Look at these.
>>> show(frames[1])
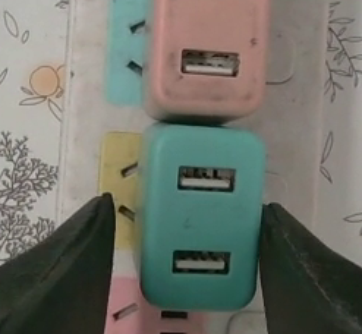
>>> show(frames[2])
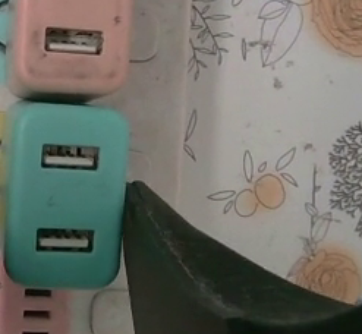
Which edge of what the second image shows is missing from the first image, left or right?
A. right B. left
A
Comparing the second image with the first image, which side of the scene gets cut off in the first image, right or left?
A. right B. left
A
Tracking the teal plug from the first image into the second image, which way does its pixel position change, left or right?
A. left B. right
A
